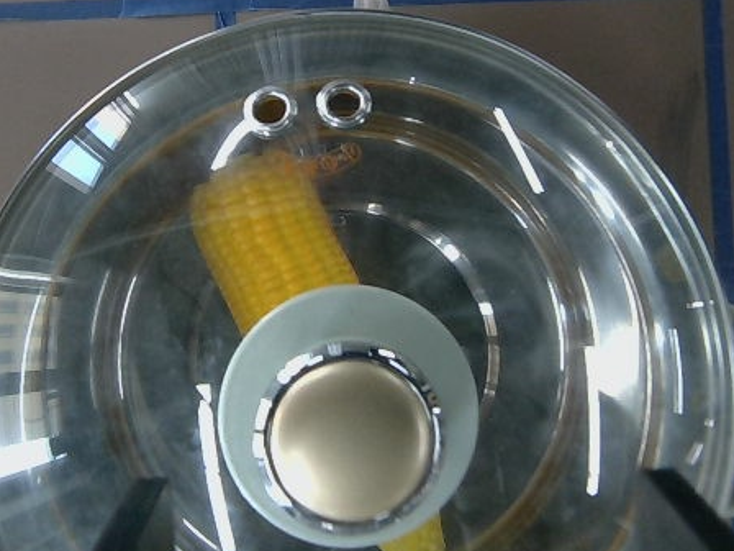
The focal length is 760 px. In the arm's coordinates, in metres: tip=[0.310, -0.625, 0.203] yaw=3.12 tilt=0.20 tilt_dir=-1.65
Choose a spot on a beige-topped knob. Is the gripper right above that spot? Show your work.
Beige-topped knob: at (354, 437)
Spot straight below the gripper: (396, 480)
Offset right in the image ≈ -0.009 m
Offset up in the image ≈ 0.010 m
Image right, in the arm's axes = (cos(yaw), sin(yaw)) = (cos(3.12), sin(3.12)) = (-1.000, 0.022)
Image up, in the arm's axes = (-sin(yaw), cos(yaw)) = (-0.022, -1.000)
Move = offset right × image right + offset up × image up = -0.009 × (-1.000, 0.022) + 0.010 × (-0.022, -1.000) = (0.009, -0.010) m
Goal = tip + move = (0.310, -0.625) + (0.009, -0.010) = (0.319, -0.635) m
Length of the move = √(0.009² + (-0.010)²) = 0.013 m
Lined up (within 0.02 m)? 0.013 < 0.02, so yes
